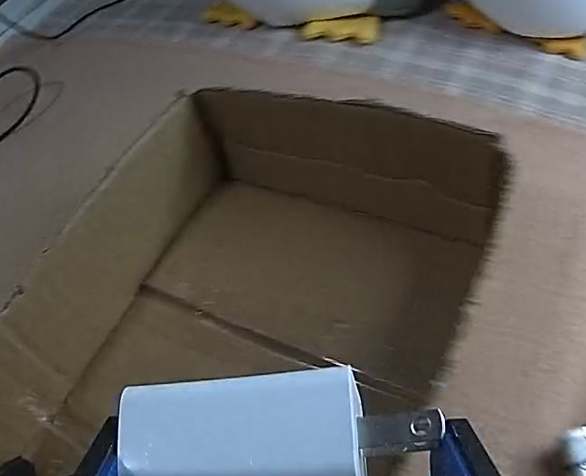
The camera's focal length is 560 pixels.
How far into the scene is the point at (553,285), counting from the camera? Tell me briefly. Looking through the camera, the point at (553,285) is about 9.3 inches away.
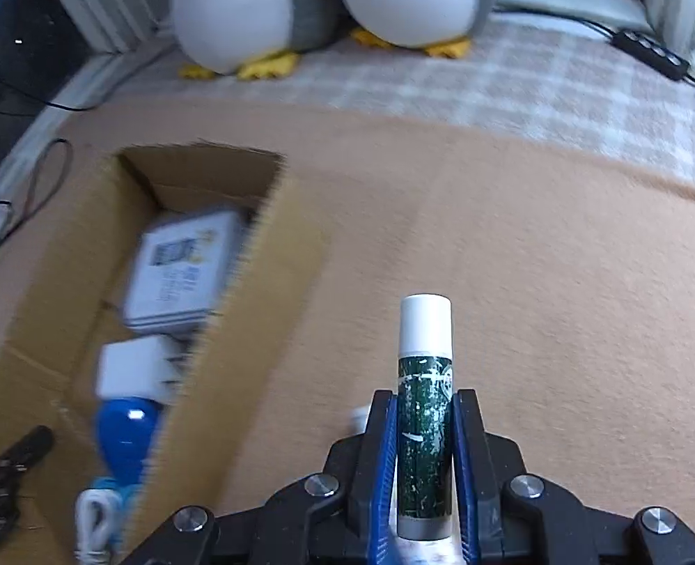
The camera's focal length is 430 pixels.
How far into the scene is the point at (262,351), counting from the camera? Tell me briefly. Looking through the camera, the point at (262,351) is about 7.5 inches away.
